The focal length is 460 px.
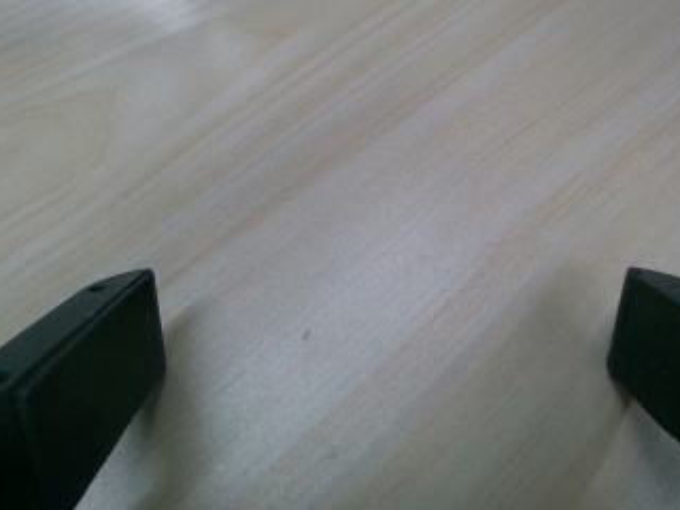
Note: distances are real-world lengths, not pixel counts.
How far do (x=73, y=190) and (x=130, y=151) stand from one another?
0.057 feet

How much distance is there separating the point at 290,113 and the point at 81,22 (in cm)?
7.9

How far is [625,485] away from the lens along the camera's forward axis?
8.7 centimetres

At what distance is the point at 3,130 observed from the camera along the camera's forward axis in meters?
0.126

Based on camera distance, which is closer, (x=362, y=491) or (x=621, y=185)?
(x=362, y=491)

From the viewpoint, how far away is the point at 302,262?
0.354 ft

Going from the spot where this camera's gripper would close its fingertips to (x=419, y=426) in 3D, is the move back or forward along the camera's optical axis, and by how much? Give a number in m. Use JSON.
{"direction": "back", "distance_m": 0.022}

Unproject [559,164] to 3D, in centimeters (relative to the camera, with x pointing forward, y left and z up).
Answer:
(12.1, -5.8, 2.4)

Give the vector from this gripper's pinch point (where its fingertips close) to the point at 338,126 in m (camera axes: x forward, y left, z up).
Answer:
(0.013, 0.010, 0.043)

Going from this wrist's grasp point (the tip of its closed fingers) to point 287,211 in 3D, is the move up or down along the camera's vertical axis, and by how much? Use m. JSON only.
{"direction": "up", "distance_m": 0.018}

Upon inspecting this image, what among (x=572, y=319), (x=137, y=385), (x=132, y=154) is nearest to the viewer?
(x=137, y=385)

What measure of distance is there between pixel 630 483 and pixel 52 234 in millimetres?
136

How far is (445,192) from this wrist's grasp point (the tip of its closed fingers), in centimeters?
2.9

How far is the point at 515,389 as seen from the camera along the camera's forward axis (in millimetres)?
95

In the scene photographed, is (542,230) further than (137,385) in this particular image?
Yes

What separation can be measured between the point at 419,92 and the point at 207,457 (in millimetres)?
108

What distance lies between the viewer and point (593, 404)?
0.307ft

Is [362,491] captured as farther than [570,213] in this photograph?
No

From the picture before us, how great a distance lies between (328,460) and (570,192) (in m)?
0.087

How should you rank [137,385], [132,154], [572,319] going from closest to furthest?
[137,385] → [572,319] → [132,154]

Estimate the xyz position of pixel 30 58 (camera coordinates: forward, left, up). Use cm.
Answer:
(13.9, 9.4, 6.0)

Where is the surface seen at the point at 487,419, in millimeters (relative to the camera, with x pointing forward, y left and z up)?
(92, -30, -33)

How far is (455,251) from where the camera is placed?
0.109 m

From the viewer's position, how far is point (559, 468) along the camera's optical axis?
3.47 inches

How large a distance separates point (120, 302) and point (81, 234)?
47mm

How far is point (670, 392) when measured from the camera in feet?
0.235

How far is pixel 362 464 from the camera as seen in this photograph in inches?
3.48
